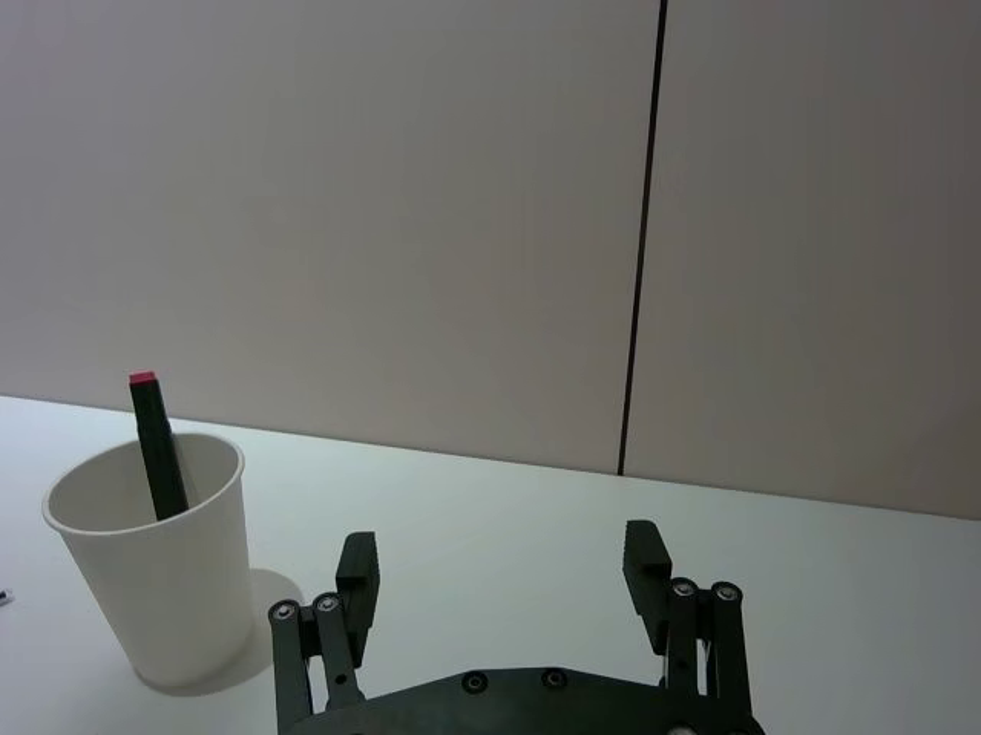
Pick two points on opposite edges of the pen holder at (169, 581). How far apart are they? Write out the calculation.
Actual span ≈ 13.2 cm
Edges: (119, 446), (240, 648)
Apparent span = sqrt((240 - 119)^2 + (648 - 446)^2) = 235 px
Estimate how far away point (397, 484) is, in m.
0.504
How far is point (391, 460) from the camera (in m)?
0.539
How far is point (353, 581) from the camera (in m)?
0.147
